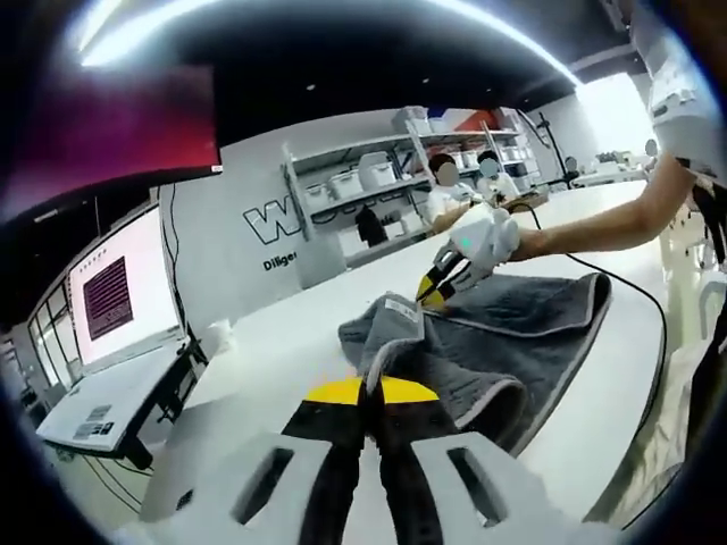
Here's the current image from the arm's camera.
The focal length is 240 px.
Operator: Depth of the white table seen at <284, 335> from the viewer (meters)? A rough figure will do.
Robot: 0.57 m
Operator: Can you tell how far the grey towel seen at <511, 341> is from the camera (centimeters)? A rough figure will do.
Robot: 24 cm
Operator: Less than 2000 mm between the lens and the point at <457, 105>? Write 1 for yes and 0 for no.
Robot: 0
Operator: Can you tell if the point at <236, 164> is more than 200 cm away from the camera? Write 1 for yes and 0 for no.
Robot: 1
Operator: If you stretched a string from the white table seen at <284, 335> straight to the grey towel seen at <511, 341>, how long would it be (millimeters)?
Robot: 507 mm
